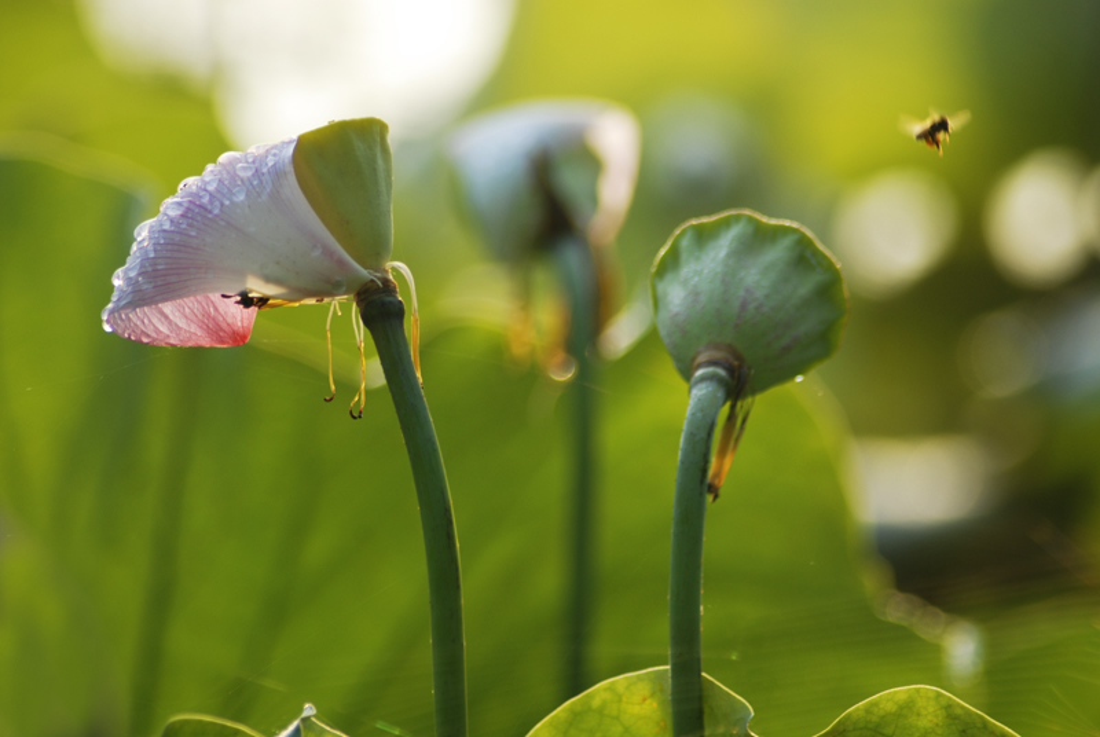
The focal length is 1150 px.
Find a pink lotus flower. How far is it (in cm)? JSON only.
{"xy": [259, 237], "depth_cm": 25.1}
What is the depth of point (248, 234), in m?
0.251
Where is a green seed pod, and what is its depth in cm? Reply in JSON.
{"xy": [748, 297], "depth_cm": 27.1}
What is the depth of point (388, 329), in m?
0.251
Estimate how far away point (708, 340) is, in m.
0.271
